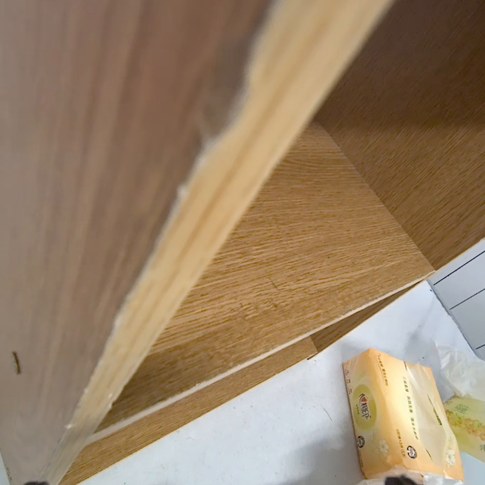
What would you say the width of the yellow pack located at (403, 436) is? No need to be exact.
10 centimetres.

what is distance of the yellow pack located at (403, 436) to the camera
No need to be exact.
35 centimetres.

